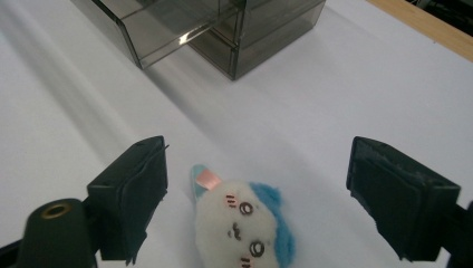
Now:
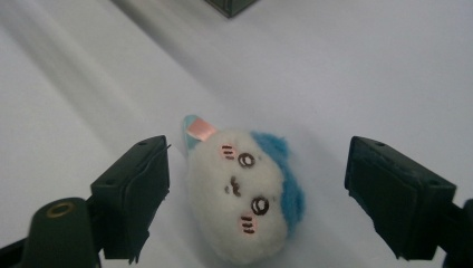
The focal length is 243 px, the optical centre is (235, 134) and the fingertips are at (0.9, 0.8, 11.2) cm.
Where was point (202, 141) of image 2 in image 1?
[209, 190]
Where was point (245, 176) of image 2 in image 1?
[244, 223]
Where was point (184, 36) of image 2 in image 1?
[194, 94]
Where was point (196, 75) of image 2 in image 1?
[204, 129]
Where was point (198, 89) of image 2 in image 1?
[205, 142]
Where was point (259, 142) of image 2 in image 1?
[256, 192]
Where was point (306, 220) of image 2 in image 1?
[296, 262]
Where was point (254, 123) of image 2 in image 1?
[253, 175]
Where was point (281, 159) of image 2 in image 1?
[275, 207]
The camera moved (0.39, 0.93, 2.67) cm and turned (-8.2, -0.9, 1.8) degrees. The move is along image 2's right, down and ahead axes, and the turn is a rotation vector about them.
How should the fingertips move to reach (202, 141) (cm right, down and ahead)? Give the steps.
Same point in image 1: (209, 190)
Lens distortion: small
With the camera's turn undone = (209, 190) rotated by (8.2, 0.9, -1.8) degrees = (215, 155)
Parallax in y = 155 − 141 = 14 px
Pixels from centre = 155 − 134 = 21 px
Depth = (focal length × move down − pixels from centre × move ahead) / parallax = (243 × 0.93 − 21 × 2.67) / 14 = (225.99 − 56.07) / 14 = 169.92 / 14 = 12.1 cm
Right of the camera = (x − centre x) × depth / focal length = (202 − 235) × 12.1 / 243 = -1.6 cm
Down from the camera = (y − centre y) × depth / focal length = (141 − 134) × 12.1 / 243 = 0.3 cm
From the fingertips = (right, down, depth) − fingertips = (-1.6, 0.3, 12.1) − (0.9, 0.8, 11.2) = (-2.5, -0.5, 0.9) cm
Between the fingers? maybe
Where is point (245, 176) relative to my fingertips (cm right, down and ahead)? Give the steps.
Same point in image 1: (244, 223)
Lens distortion: small
With the camera's turn undone = (244, 223) rotated by (8.2, 0.9, -1.8) degrees = (250, 185)
Parallax in y = 185 − 176 = 9 px, too small to triangulate
Depth by eye ≈ 10.6 cm
Right of the camera = (x − centre x) × depth / focal length = (245 − 235) × 10.6 / 243 = 0.4 cm
Down from the camera = (y − centre y) × depth / focal length = (176 − 134) × 10.6 / 243 = 1.8 cm
From the fingertips = (right, down, depth) − fingertips = (0.4, 1.8, 10.6) − (0.9, 0.8, 11.2) = (-0.5, 1.0, -0.6) cm
Between the fingers? yes
